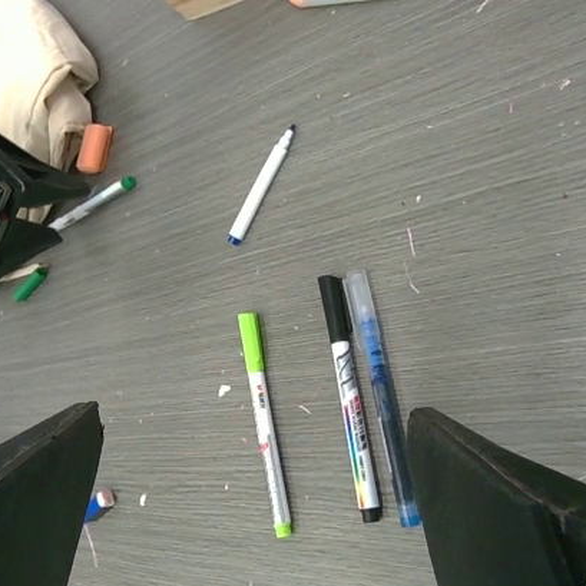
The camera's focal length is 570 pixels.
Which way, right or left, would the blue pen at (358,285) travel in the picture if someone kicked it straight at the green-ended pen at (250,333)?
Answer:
Left
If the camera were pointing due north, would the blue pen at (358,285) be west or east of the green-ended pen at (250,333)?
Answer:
East
